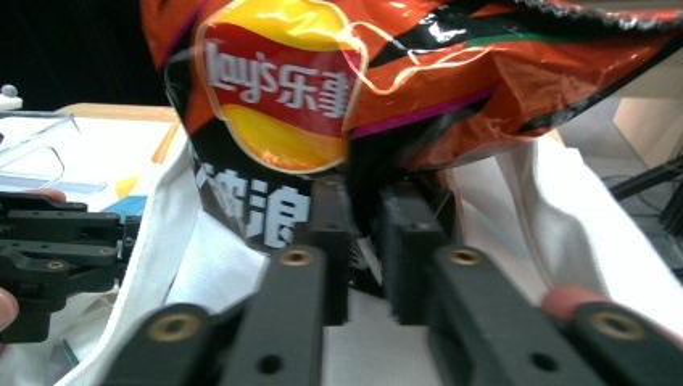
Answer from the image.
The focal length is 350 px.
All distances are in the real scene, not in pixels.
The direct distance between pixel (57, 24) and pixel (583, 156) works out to 86.9 in.
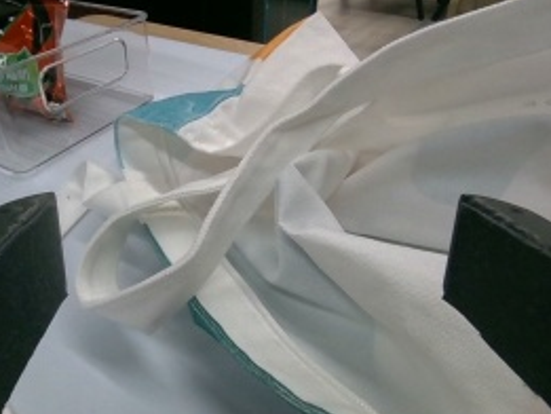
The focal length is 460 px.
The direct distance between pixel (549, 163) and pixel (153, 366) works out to 8.2 in.
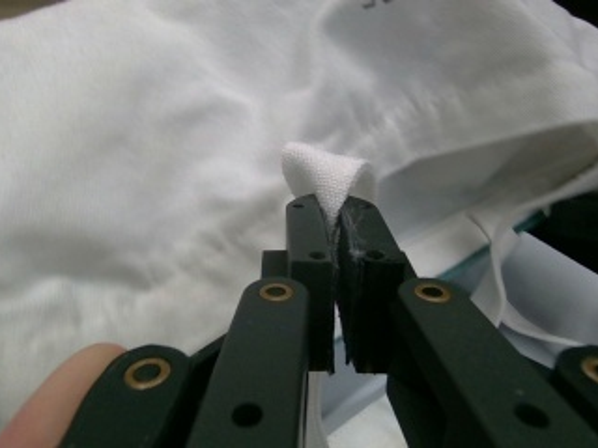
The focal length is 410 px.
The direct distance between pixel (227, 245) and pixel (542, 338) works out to 9.0 in.
